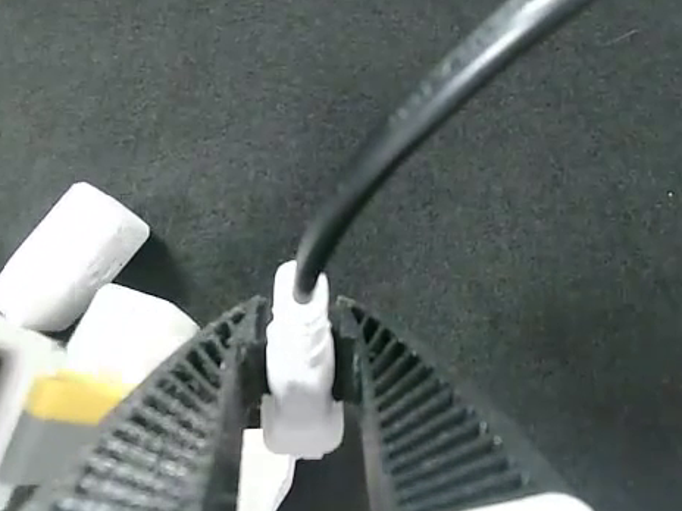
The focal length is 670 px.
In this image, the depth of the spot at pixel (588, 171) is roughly 8.5 in.
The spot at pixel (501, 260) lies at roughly 8.2 in from the camera.
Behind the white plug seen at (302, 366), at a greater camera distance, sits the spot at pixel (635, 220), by 3.4 in.
